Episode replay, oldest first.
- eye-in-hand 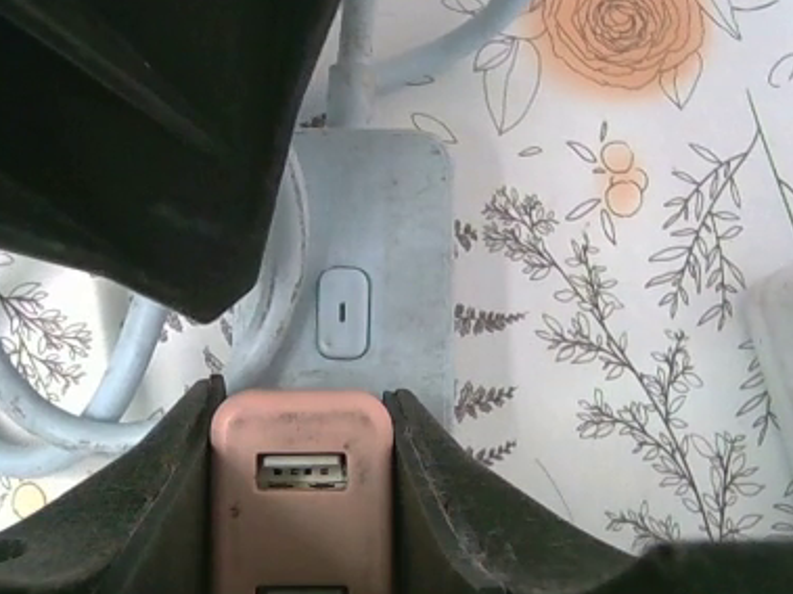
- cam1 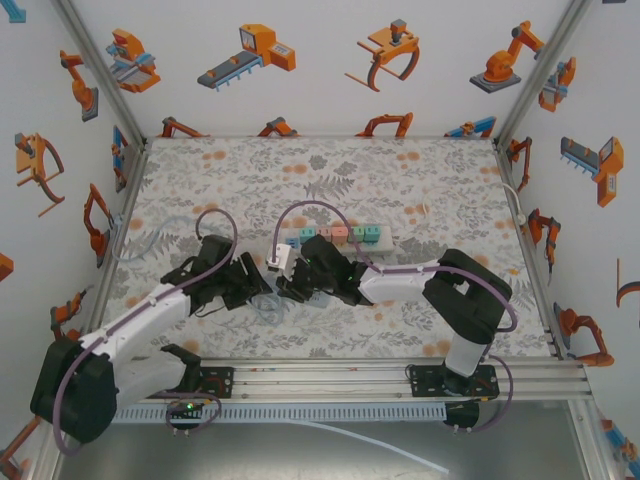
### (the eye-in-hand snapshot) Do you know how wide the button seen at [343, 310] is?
1.0 cm

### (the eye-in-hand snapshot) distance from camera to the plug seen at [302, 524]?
11.1 cm

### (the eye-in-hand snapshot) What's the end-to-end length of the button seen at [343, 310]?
1.8 cm

